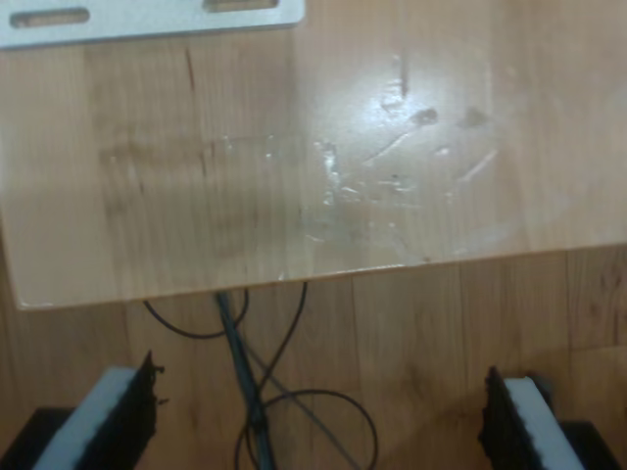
Operator: What's the distance to the spot at [413, 61] from the camera position? Reply in plain English.
Robot: Seen from the camera, the spot at [413, 61] lies at a depth of 262 mm.
Operator: Would the spot at [518, 360] be more than 2000 mm from the camera in this shot? Reply YES or NO.
Robot: NO
Operator: i need the depth for the spot at [130, 79]
Reply in plain English.
Robot: In camera coordinates, the spot at [130, 79] has a depth of 246 mm.
Operator: Give the depth of the spot at [447, 83] relative to the camera. Reply in plain English.
Robot: Measured from the camera, the spot at [447, 83] is 266 mm away.
Operator: I'd like the distance from the camera to the spot at [412, 355]. Reply in plain English.
Robot: The spot at [412, 355] lies at roughly 1109 mm from the camera.
Operator: Could you estimate how far the spot at [142, 232] is from the camera? Reply in plain English.
Robot: The estimated depth of the spot at [142, 232] from the camera is 258 mm.
Operator: How far back from the lens is the spot at [385, 301]? Reply in plain English.
Robot: Along the camera's viewing axis, the spot at [385, 301] is 1090 mm out.
Operator: Tell me the distance between the spot at [130, 79] and the spot at [518, 360]. Reply in plain English.
Robot: distance from the spot at [130, 79] to the spot at [518, 360] is roughly 1041 mm
